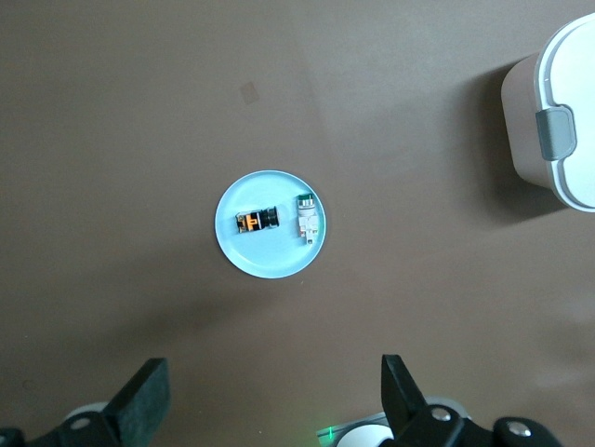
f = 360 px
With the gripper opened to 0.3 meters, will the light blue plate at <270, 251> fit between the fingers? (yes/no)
yes
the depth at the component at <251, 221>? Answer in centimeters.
58.1
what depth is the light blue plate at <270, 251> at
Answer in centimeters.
62.2
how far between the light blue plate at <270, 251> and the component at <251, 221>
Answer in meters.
0.071
